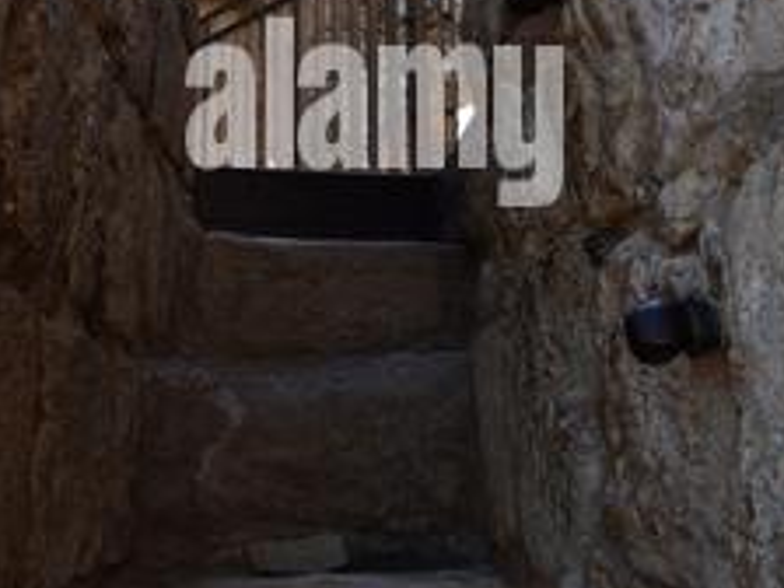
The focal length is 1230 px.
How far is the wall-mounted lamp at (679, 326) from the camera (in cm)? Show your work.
Endpoints: (624, 332), (722, 332)
Actual size ≈ 9.5 cm
Size in pixels = 722 − 624 = 98 px
Distance from the camera = focal length × actual size / size in pixels = 1230 × 9.5 / 98 = 119.2 cm
